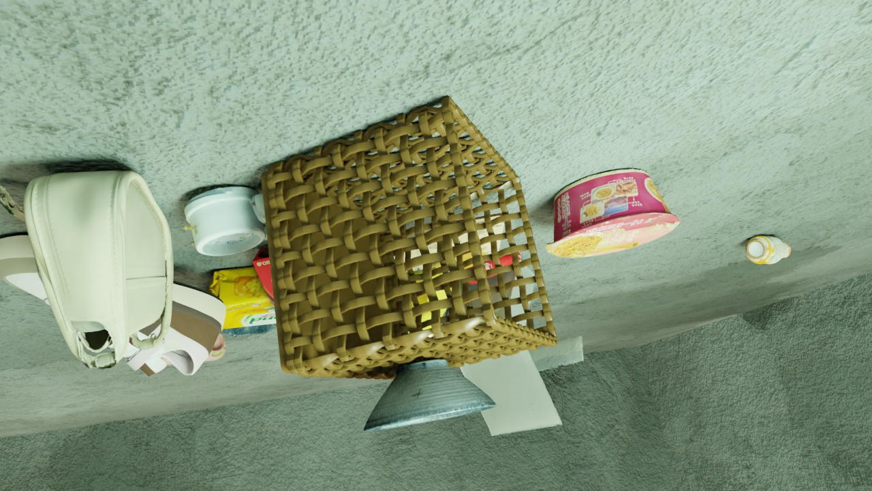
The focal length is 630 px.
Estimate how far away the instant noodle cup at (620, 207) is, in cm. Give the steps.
Endpoints: (545, 248), (676, 216)
Actual size ~ 19.1 cm
Size in the image = sqrt((676 - 545)**2 + (248 - 216)**2) = 135 px
Depth = focal length * actual size / size in the image = 630 * 19.1 / 135 = 89.1 cm
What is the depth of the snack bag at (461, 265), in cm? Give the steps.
Endpoints: (433, 264), (486, 256)
Actual size ~ 8.8 cm
Size in the image = sqrt((486 - 433)**2 + (264 - 256)**2) = 54 px
Depth = focal length * actual size / size in the image = 630 * 8.8 / 54 = 102.7 cm
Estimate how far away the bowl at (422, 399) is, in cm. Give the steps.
Endpoints: (364, 426), (495, 403)
Actual size ~ 13.7 cm
Size in the image = sqrt((495 - 364)**2 + (426 - 403)**2) = 133 px
Depth = focal length * actual size / size in the image = 630 * 13.7 / 133 = 64.9 cm
